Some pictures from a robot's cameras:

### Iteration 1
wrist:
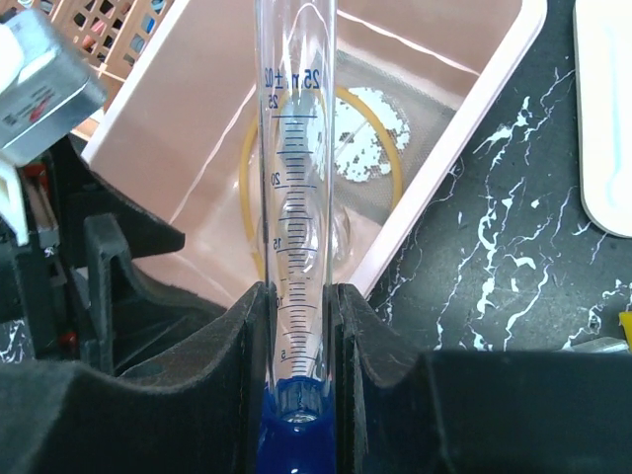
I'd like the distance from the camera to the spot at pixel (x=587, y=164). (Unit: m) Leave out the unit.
0.322
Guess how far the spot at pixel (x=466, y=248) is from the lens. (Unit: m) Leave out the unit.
0.350

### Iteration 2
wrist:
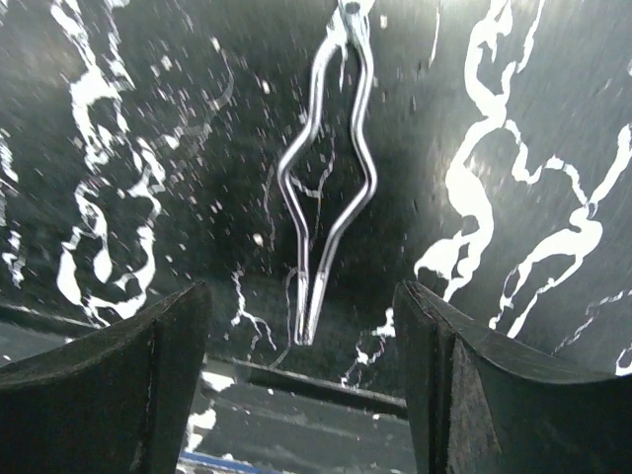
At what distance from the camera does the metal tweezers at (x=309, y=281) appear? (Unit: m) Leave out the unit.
0.176
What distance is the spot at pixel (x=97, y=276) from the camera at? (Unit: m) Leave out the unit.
0.184
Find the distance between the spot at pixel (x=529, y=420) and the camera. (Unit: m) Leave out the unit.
0.059
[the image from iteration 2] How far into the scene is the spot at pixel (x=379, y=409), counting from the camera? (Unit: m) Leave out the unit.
0.208
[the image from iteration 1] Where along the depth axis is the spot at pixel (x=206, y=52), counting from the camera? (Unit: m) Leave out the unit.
0.320
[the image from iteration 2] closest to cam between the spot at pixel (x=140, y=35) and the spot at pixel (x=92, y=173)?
spot at pixel (x=140, y=35)
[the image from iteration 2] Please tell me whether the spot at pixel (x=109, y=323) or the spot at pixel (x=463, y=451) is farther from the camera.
spot at pixel (x=109, y=323)
